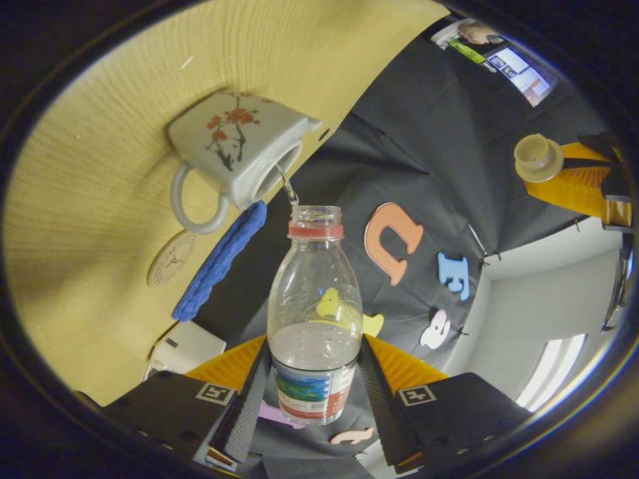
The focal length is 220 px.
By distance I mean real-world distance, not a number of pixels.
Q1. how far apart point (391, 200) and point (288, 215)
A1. 39.3 cm

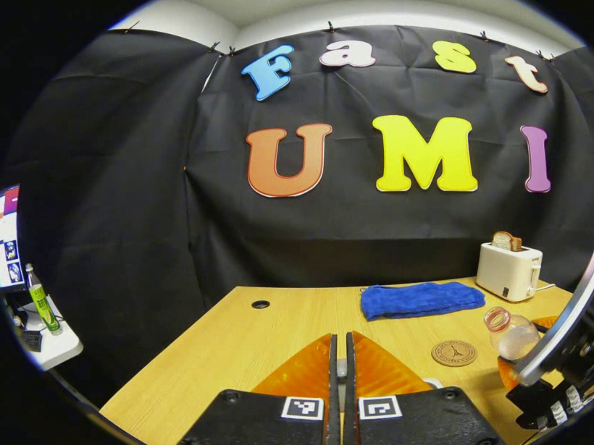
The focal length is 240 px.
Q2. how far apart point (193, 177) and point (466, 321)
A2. 100.4 cm

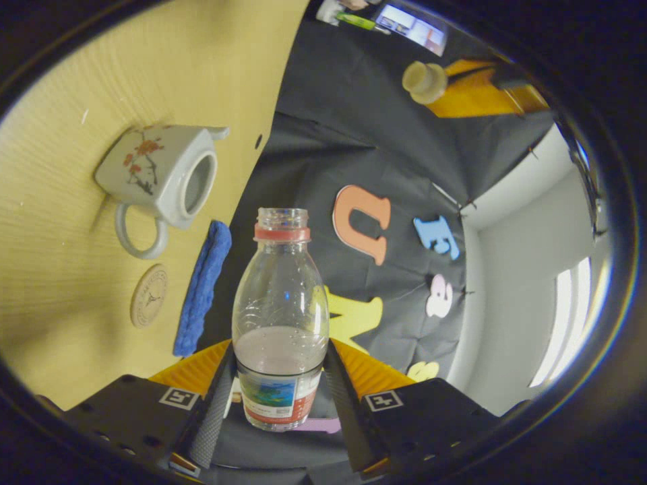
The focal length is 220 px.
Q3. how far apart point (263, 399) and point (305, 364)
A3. 4.1 cm

